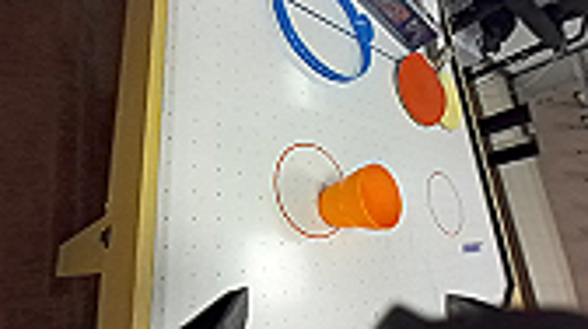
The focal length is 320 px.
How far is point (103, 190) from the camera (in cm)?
92.9
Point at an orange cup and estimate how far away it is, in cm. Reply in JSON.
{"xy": [358, 201], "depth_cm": 34.6}
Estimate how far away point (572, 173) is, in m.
1.65
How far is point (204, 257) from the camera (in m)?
0.30
